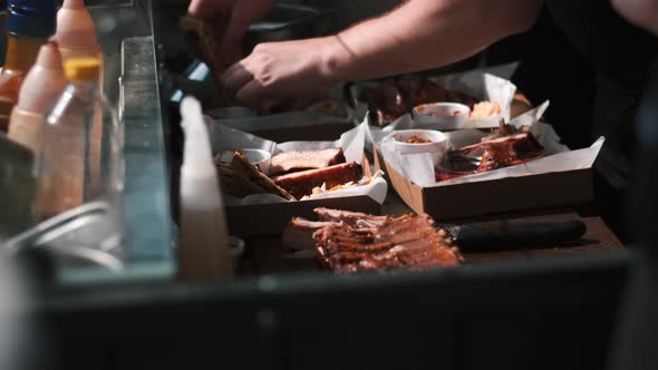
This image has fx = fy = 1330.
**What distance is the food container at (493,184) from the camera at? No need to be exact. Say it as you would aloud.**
Five feet.

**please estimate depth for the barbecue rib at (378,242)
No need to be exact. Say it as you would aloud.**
Four feet.

